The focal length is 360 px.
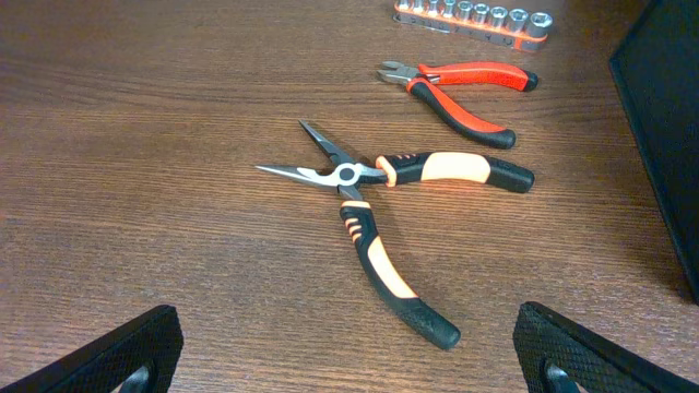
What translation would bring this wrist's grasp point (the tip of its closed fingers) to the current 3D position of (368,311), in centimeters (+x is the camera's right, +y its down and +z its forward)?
(1.1, 2.7, 9.2)

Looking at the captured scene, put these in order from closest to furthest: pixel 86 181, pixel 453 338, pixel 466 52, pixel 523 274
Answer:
pixel 453 338 → pixel 523 274 → pixel 86 181 → pixel 466 52

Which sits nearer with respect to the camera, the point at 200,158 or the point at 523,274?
the point at 523,274

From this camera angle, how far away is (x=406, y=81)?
256 mm

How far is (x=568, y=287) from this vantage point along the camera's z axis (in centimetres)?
18.5

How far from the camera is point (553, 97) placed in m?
0.25

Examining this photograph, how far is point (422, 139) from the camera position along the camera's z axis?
0.786ft

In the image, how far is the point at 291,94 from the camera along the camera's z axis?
26.9 cm

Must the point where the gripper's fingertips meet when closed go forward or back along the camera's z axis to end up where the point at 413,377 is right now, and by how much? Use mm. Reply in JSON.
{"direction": "forward", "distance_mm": 75}

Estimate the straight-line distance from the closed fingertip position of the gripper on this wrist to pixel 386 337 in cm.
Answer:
9.5

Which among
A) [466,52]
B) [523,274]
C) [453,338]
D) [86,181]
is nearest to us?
[453,338]

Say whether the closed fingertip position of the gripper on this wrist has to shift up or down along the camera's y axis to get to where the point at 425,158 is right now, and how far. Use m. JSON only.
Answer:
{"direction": "up", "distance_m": 0.057}

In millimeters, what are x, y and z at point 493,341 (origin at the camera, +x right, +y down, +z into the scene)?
(71, 72, 176)

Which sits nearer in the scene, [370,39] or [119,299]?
[119,299]

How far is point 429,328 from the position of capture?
16.8 cm

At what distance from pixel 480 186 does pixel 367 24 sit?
0.18 m

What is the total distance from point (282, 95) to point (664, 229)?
10.13 inches

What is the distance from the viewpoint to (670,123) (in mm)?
201

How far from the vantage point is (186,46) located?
0.31 metres

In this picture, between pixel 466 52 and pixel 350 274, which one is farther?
pixel 466 52

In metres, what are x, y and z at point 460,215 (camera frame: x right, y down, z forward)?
(0.065, 0.011, 0.210)

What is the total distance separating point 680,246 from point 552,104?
0.11 metres

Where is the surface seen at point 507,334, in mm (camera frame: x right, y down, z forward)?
(79, 69, 176)

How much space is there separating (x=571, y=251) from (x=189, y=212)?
0.23 m

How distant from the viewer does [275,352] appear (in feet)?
0.59

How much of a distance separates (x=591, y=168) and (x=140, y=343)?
0.25 m

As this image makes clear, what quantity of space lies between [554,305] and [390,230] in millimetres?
93
